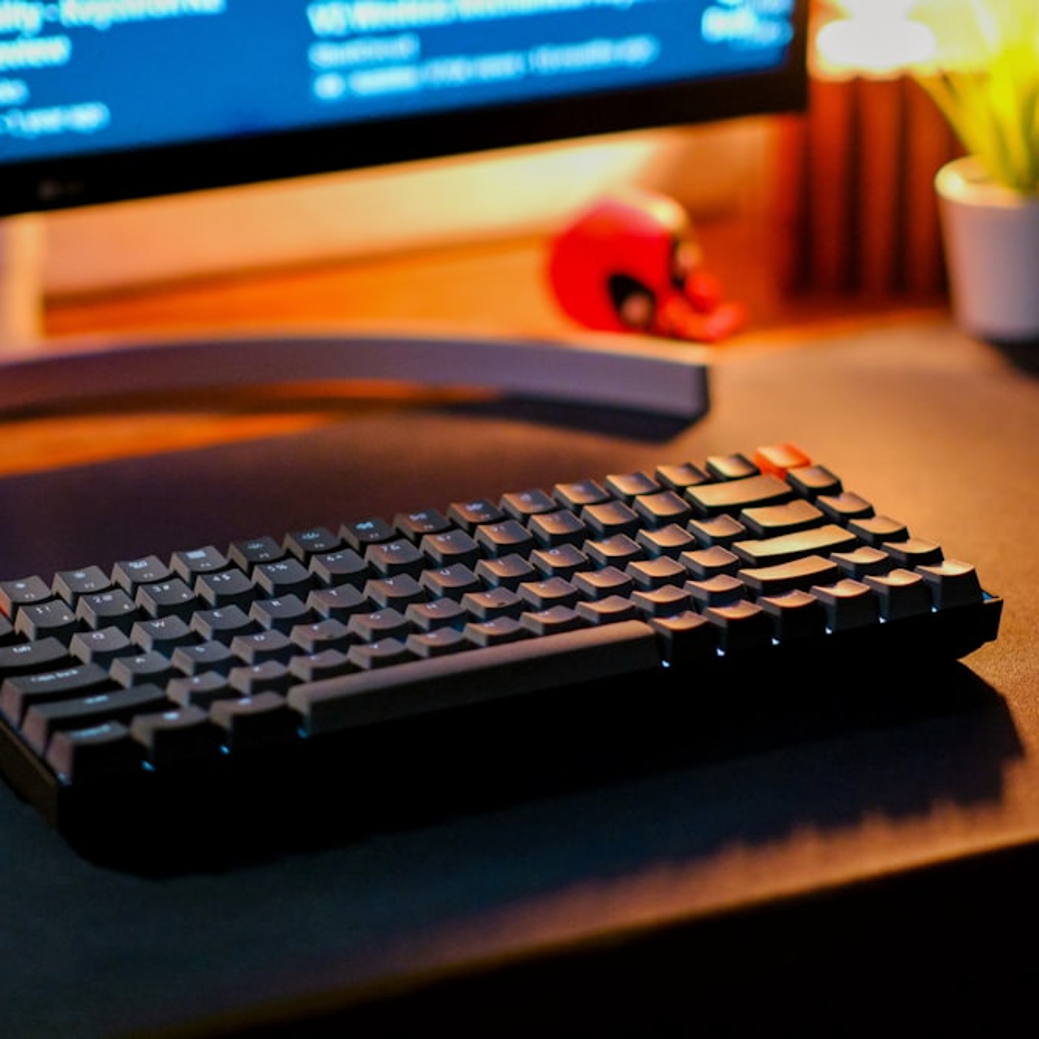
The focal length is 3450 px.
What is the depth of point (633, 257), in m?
1.439
